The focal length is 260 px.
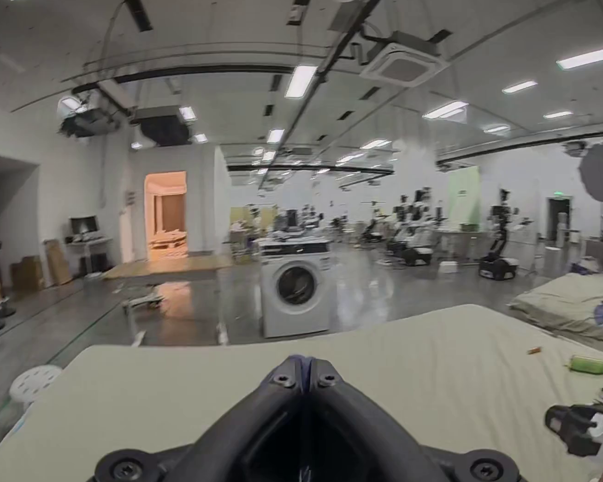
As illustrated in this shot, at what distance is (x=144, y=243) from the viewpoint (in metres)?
6.32

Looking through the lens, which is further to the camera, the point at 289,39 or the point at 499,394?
the point at 289,39

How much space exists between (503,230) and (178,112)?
685.7 cm

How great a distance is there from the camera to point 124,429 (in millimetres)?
451

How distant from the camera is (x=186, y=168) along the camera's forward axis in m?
6.45

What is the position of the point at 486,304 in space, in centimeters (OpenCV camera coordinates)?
(232.0, 78.7, 267.8)

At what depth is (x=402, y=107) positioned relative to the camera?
22.606 feet

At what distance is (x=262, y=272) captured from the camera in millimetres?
2159

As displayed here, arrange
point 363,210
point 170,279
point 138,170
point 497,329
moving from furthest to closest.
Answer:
point 363,210 → point 138,170 → point 170,279 → point 497,329

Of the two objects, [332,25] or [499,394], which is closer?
[499,394]

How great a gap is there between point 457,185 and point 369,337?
575.1cm

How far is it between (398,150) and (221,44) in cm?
566.4

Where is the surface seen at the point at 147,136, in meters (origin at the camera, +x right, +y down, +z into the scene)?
(-3.704, -2.531, 5.280)

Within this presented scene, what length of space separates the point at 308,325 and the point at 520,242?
15.005 ft

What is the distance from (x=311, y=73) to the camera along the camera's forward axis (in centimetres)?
378.4

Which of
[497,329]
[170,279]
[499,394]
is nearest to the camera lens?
[499,394]

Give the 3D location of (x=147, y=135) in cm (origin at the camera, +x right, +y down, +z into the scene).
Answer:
(-367.1, -253.8, 524.7)

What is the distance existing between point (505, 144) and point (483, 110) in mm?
1682

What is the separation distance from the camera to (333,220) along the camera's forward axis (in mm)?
8643

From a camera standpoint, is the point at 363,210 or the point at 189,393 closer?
the point at 189,393

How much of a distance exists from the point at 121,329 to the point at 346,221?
748.0 cm

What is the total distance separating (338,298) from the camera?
3.37 meters

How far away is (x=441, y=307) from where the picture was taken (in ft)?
9.06
